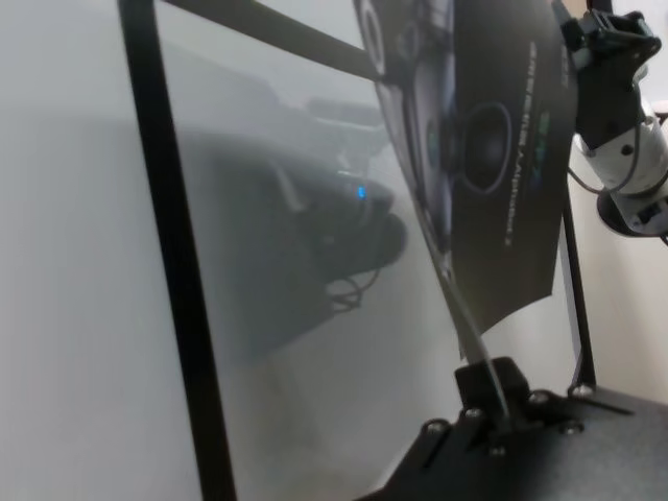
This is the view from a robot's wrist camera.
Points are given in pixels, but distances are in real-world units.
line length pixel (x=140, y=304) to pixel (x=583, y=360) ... 53.2 inches
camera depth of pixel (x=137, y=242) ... 6.9 inches
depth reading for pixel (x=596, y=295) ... 62.9 inches
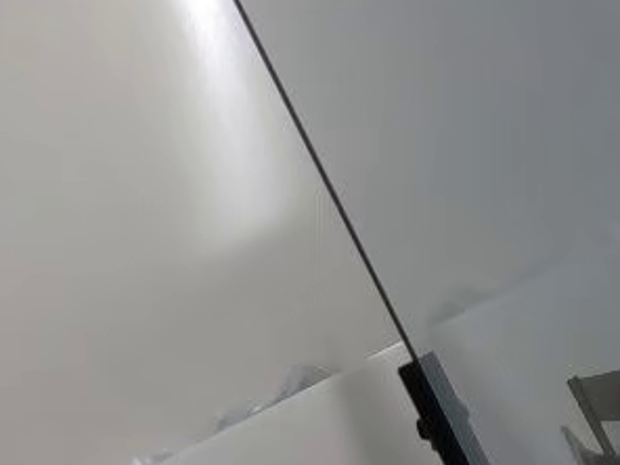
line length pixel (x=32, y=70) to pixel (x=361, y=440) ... 23.2 inches
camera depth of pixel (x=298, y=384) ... 46.5 inches
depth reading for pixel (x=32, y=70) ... 54.5 inches
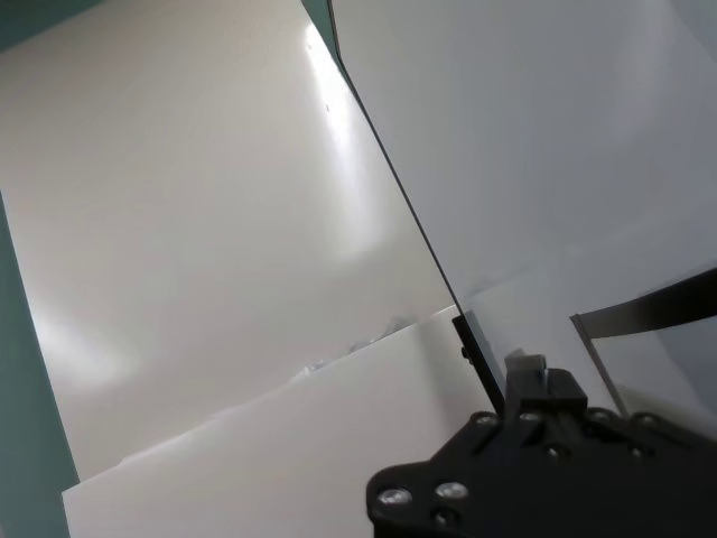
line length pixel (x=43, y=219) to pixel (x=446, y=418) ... 37.9 inches
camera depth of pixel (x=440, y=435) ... 39.6 inches
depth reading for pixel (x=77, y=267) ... 54.1 inches
